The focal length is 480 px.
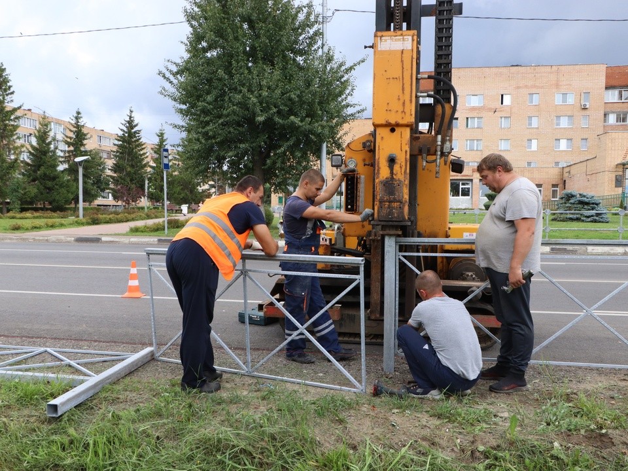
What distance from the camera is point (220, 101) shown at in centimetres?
1509

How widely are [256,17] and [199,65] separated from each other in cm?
239

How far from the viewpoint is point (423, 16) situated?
16.9 feet

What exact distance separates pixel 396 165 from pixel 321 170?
493 inches

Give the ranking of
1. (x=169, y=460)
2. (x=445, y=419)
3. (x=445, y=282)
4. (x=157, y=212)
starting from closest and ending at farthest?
(x=169, y=460)
(x=445, y=419)
(x=445, y=282)
(x=157, y=212)

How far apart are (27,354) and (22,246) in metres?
13.9

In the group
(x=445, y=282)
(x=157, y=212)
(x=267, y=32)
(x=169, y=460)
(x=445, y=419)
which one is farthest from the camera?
(x=157, y=212)

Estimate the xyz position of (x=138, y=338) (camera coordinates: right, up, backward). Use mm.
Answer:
(-2047, -1201, -5590)

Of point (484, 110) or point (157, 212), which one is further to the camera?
point (484, 110)

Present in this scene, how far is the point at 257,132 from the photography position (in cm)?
1576

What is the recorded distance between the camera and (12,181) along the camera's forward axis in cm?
3647

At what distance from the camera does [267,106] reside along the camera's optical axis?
48.7ft

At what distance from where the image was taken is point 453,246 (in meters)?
5.54

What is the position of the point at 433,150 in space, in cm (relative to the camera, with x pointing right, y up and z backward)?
(123, 87, -495)

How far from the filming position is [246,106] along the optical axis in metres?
14.9

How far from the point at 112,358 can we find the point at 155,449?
1888 millimetres

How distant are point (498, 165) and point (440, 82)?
1675mm

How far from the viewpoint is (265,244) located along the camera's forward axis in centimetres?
380

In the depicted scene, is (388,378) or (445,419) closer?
(445,419)

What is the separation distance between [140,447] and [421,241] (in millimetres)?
2638

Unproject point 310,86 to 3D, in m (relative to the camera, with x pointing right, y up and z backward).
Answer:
(-0.11, 4.76, -15.27)

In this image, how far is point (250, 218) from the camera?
379 cm

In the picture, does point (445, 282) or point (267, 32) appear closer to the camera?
point (445, 282)
